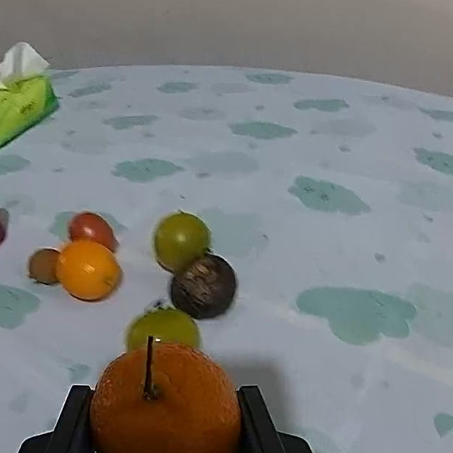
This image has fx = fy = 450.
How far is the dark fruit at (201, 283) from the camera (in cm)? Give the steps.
True size: about 3.2 cm
Endpoints: (188, 265), (222, 313)
Apparent size = sqrt((222 - 188)^2 + (313 - 265)^2) = 59 px
Distance = focal length * true size / apparent size = 450 * 3.2 / 59 = 24.4 cm
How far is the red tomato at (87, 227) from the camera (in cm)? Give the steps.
True size: about 3.1 cm
Endpoints: (69, 223), (115, 235)
Apparent size = sqrt((115 - 69)^2 + (235 - 223)^2) = 48 px
Distance = focal length * true size / apparent size = 450 * 3.1 / 48 = 29.1 cm
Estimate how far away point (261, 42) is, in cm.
76.0
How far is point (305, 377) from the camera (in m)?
0.212
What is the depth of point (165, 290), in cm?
27.5
